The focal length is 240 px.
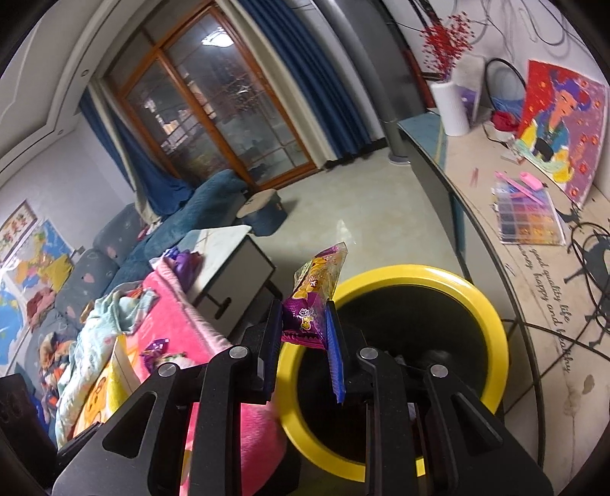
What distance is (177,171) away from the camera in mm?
2443

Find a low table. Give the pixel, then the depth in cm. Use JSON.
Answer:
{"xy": [225, 248], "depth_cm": 89.0}

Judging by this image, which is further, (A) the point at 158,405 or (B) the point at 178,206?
(B) the point at 178,206

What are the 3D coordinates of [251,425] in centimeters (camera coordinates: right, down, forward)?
(-5.4, 18.2, 18.9)

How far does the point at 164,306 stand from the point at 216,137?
84.54 inches

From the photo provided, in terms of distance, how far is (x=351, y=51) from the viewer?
1.075 m

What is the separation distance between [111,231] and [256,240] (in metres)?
2.129

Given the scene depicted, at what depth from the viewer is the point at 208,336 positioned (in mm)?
343

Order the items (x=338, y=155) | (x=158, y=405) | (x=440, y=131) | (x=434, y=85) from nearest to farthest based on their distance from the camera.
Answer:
(x=158, y=405)
(x=434, y=85)
(x=440, y=131)
(x=338, y=155)

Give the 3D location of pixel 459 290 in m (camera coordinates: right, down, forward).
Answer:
(0.186, 0.048, 0.231)

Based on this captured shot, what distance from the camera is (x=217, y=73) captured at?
5.581 ft

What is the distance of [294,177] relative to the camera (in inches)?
89.70

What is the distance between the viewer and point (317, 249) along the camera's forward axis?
4.251 ft

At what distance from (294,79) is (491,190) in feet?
5.319

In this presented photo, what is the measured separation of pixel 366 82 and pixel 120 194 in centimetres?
337.6

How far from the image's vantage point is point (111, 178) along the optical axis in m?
2.395

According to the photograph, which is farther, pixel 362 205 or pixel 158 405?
pixel 362 205

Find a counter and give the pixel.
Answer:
[534,274]

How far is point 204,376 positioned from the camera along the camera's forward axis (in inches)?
2.75
